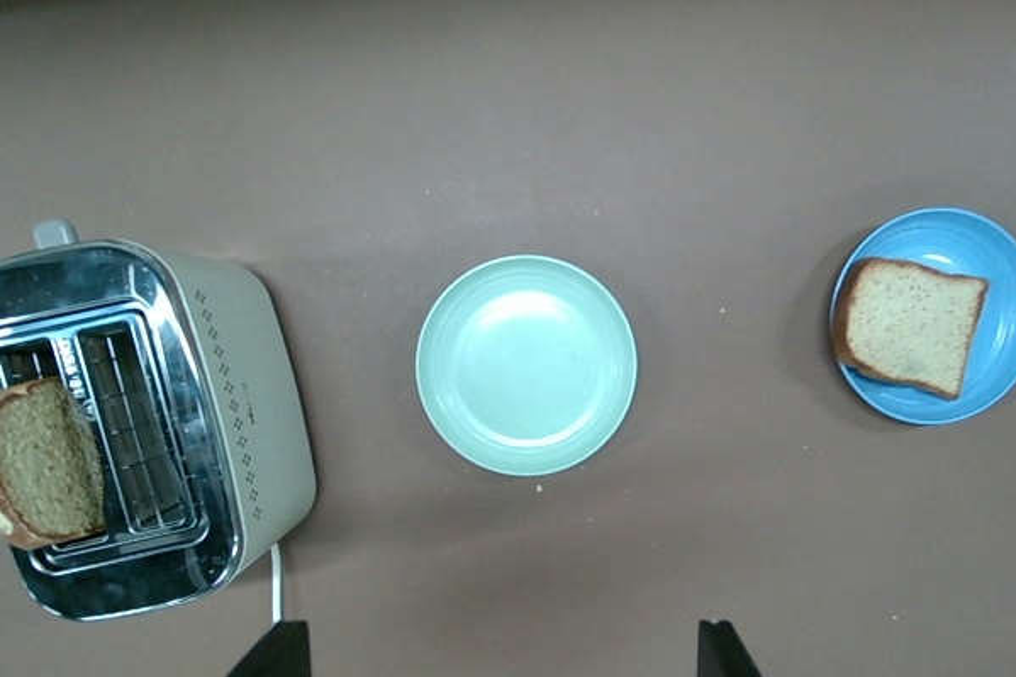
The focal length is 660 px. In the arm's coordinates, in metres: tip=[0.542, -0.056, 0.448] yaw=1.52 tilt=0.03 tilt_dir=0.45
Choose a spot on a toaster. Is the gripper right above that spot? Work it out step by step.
Toaster: at (163, 343)
Going straight down, the gripper lands at: (530, 397)
Error right in the picture: about -0.235 m
Error up in the picture: about 0.063 m
Picture right, in the arm's axes = (cos(yaw), sin(yaw)) = (cos(1.52), sin(1.52)) = (0.051, 0.999)
Picture up, in the arm's axes = (-sin(yaw), cos(yaw)) = (-0.999, 0.051)
Move = error right * picture right + error up * picture up = -0.235 * (0.051, 0.999) + 0.063 * (-0.999, 0.051) = (-0.075, -0.232) m
Target = tip + move = (0.542, -0.056) + (-0.075, -0.232) = (0.467, -0.288) m
Distance to move = sqrt((-0.075)^2 + (-0.232)^2) = 0.244 m
Lined up (within 0.02 m)? 0.244 >= 0.02, so no
